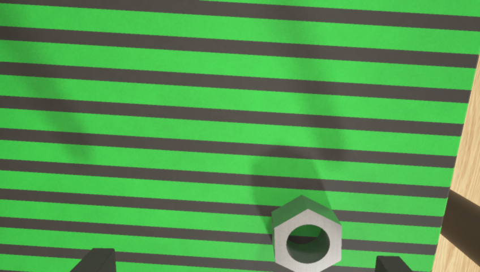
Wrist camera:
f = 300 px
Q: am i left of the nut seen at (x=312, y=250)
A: yes
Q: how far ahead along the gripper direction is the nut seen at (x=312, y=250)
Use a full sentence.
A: Measured along the approach axis, the fingertips are short of the nut seen at (x=312, y=250) by 1.6 centimeters.
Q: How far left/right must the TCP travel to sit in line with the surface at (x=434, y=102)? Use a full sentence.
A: Compared with the fingertips, the surface at (x=434, y=102) sits off to the side by 7.4 centimeters right.
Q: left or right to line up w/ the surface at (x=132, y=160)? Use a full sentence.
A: Compared with the jaws, the surface at (x=132, y=160) is off to the left.
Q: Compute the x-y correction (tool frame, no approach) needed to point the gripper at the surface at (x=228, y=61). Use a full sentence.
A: The planar move that aligns the end effector with the surface at (x=228, y=61) is 0.6 centimeters left and 7.3 centimeters up.
